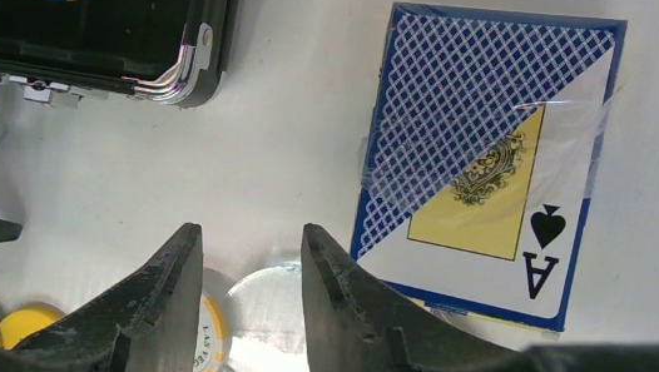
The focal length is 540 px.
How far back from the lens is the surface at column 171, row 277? It's about 0.099 meters away.
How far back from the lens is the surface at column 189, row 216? It's about 0.212 meters away.
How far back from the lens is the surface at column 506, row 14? It's about 0.163 meters away.
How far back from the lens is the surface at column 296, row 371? It's about 0.203 meters away.
